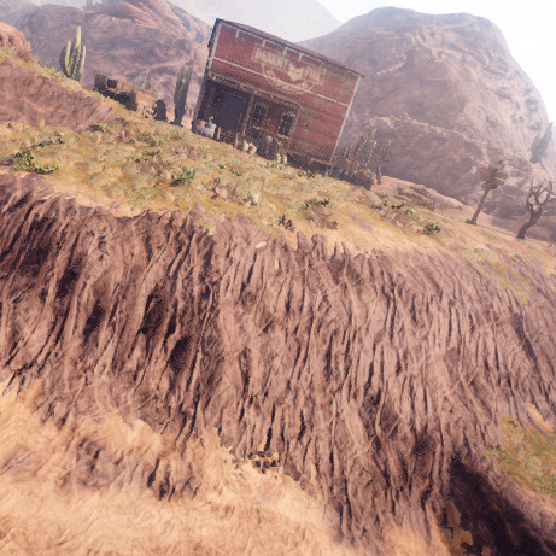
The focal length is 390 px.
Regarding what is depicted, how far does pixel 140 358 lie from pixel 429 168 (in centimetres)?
3658

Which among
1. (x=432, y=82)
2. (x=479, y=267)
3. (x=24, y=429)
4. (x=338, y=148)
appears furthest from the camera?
(x=432, y=82)

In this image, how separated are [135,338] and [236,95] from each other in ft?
64.9

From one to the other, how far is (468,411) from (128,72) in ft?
175

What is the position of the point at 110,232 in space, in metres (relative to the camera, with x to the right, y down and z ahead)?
(-4.86, -1.33, 10.69)

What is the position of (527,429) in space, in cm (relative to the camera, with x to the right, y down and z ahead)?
(714, 434, 1214)

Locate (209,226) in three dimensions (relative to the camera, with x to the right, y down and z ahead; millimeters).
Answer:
(-2202, -1655, 11929)

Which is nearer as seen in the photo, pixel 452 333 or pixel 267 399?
pixel 267 399

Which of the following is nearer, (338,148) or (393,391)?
(393,391)

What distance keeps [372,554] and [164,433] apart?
5.34 m

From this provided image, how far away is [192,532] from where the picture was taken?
7.87 metres

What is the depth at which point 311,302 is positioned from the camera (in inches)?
463

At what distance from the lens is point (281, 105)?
25663 millimetres

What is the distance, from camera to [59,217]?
10487 mm

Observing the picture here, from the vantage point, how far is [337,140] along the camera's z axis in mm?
27437

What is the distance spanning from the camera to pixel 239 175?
53.7 feet

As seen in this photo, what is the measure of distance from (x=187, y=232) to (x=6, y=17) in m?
75.4

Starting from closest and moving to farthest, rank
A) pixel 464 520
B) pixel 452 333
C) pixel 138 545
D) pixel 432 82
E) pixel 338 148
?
pixel 138 545 < pixel 464 520 < pixel 452 333 < pixel 338 148 < pixel 432 82

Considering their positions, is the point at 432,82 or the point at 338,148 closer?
the point at 338,148

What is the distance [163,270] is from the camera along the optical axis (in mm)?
10724

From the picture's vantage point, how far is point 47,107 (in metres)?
15.9

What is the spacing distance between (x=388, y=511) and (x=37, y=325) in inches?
399

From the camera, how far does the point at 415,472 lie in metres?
10.9
